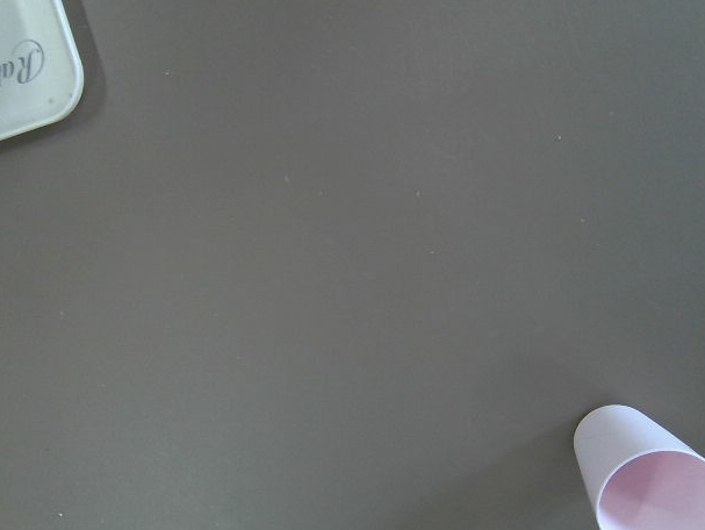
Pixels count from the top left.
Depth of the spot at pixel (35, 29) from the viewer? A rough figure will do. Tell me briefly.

Around 0.38 m.

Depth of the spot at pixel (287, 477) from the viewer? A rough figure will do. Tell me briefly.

Around 0.44 m.

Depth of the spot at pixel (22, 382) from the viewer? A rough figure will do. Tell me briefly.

Around 0.44 m.

